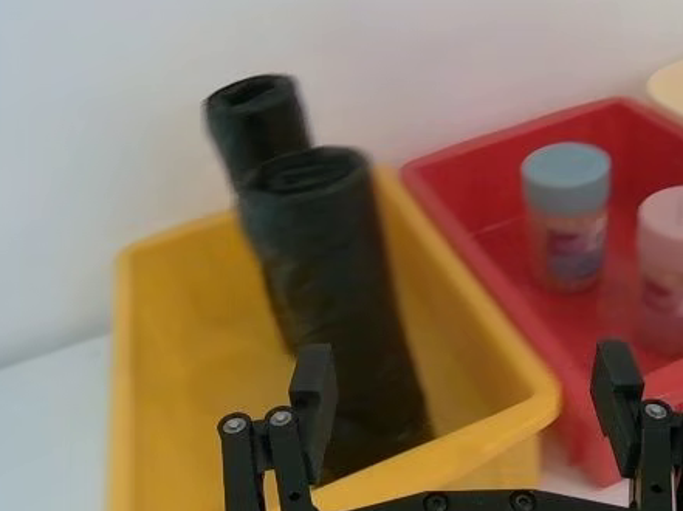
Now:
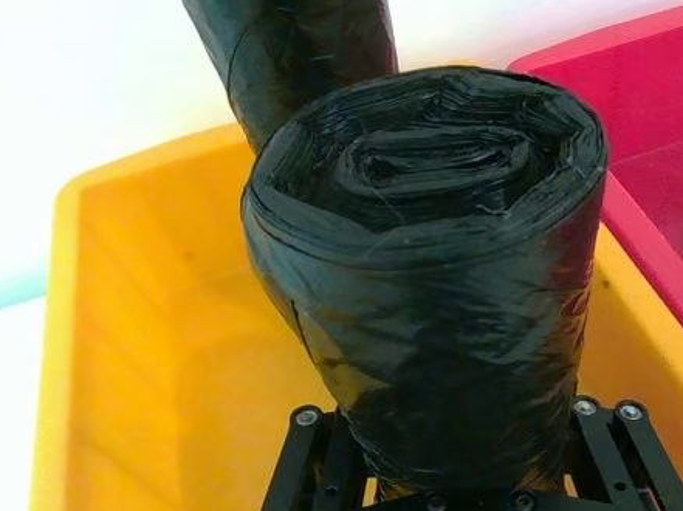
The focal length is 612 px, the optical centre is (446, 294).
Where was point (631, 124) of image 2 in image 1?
[489, 203]
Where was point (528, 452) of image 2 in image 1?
[359, 298]
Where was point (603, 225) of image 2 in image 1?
[443, 244]
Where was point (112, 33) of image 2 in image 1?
[154, 158]
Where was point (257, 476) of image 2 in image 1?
hidden
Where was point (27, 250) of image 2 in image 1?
[80, 305]
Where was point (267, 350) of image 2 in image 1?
[246, 357]
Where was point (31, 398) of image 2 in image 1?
[81, 400]
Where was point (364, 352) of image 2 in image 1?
[281, 238]
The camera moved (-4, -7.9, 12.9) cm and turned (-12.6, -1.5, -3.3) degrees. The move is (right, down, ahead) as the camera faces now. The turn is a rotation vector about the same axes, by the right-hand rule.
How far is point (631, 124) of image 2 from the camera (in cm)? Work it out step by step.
Match in image 1: (489, 203)
Lens distortion: small
With the camera's turn undone = (489, 203) rotated by (12.6, 1.5, 3.3) degrees = (518, 61)
Parallax in x = 518 − 631 = -113 px
Pixels from centre = 518 − 446 = 72 px
Depth = (focal length × move right − pixels from centre × move ahead) ÷ parallax = (612 × (-4) − 72 × 12.9) ÷ (-113) = (-2448 − 928.8) ÷ (-113) = -3376.8 ÷ (-113) = 29.9 cm
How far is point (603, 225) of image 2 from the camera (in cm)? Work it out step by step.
Match in image 1: (443, 244)
Lens distortion: small
With the camera's turn undone = (443, 244) rotated by (12.6, 1.5, 3.3) degrees = (466, 104)
Parallax in x = 466 − 603 = -137 px
Pixels from centre = 466 − 446 = 20 px
Depth = (focal length × move right − pixels from centre × move ahead) ÷ parallax = (612 × (-4) − 20 × 12.9) ÷ (-137) = (-2448 − 258) ÷ (-137) = -2706 ÷ (-137) = 19.8 cm
